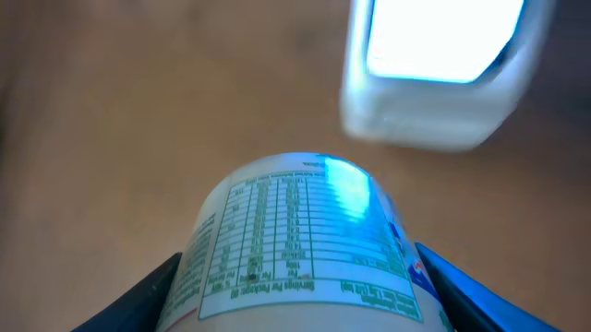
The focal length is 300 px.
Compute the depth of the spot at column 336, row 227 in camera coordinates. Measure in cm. 6.9 cm, roughly.
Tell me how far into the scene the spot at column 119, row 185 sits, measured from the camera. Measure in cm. The spot at column 119, row 185 sits about 29.1 cm away.
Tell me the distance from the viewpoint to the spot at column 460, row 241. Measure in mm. Roughly 205 mm from the viewpoint.
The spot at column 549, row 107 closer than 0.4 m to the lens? Yes.
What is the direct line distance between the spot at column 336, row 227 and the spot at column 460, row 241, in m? They're about 0.177 m apart.
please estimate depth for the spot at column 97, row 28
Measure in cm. Estimated at 31.4 cm.
